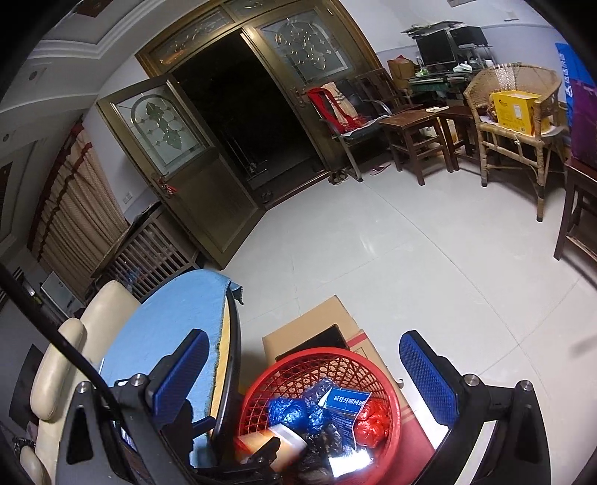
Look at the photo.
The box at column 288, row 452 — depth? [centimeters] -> 22.8 centimeters
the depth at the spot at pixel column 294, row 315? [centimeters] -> 124.0 centimeters
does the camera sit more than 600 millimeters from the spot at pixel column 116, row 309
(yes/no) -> yes
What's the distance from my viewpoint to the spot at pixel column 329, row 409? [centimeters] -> 29.0 centimeters
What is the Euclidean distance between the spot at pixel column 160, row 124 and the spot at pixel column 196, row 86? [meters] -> 1.840 meters
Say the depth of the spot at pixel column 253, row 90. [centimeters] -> 277.8 centimeters
